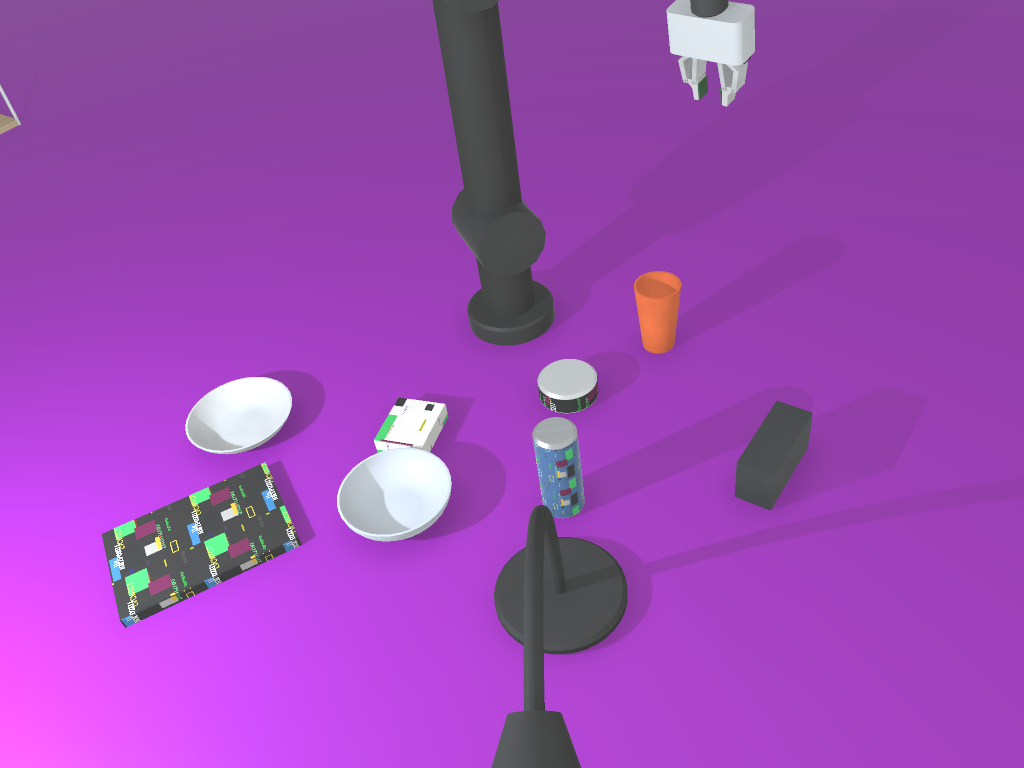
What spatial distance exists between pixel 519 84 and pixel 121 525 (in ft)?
4.501

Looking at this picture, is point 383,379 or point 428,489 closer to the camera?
point 428,489

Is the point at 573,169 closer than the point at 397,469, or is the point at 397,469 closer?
the point at 397,469

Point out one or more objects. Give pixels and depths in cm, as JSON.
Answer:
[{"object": "can", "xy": [559, 466], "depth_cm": 105.3}]

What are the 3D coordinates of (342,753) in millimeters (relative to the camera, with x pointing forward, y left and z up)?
(930, 177, -385)

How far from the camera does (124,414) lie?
1.379 meters

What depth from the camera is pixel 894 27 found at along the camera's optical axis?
205.9 centimetres

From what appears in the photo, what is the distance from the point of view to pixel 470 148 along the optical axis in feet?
3.917

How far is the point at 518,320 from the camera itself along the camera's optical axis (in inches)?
54.05

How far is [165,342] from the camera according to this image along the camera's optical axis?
1.505 meters

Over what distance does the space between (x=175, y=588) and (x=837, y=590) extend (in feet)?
2.573

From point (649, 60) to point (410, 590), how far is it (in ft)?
4.925

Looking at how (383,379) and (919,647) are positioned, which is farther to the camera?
(383,379)

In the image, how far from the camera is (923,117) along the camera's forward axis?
1.742m

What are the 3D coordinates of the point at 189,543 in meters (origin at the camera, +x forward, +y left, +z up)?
(1.148, 0.415, -0.205)

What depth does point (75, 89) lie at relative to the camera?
2.413 m

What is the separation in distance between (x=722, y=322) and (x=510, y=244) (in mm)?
352

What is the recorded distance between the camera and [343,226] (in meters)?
1.711
